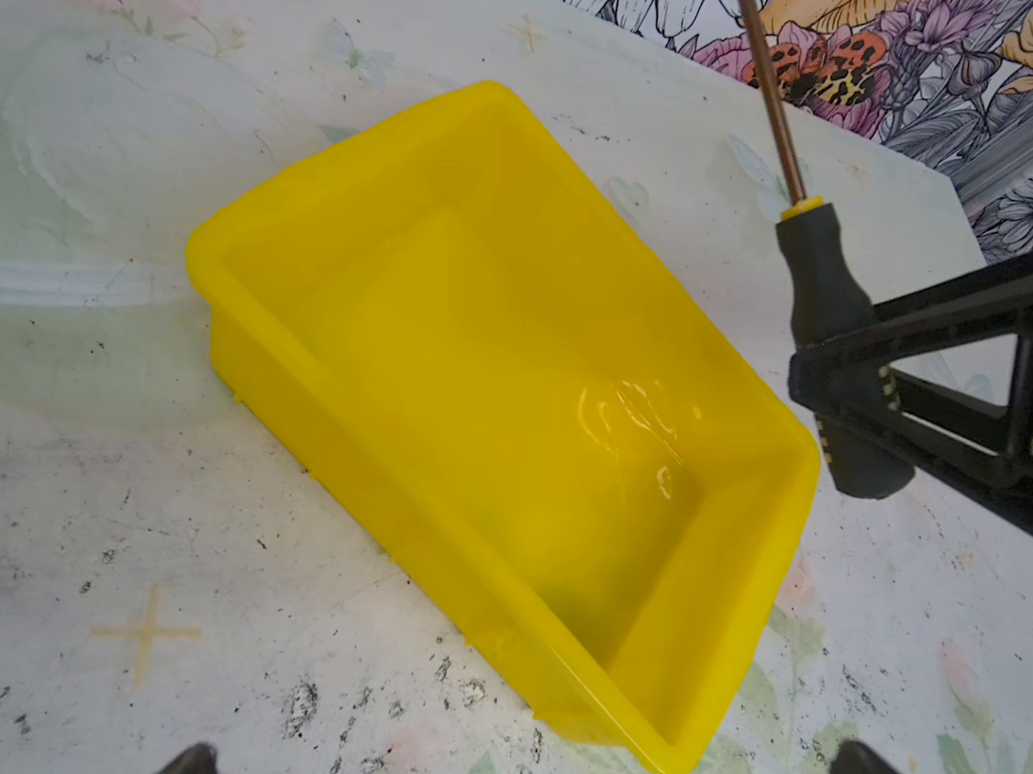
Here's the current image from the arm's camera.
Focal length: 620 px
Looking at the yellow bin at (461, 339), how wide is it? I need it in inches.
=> Somewhere near 9.8 inches.
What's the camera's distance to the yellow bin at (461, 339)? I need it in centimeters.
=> 32.4 centimeters from the camera.
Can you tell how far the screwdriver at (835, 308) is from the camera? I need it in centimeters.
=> Approximately 19.8 centimeters.
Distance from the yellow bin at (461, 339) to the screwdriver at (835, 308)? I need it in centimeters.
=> 18.4 centimeters
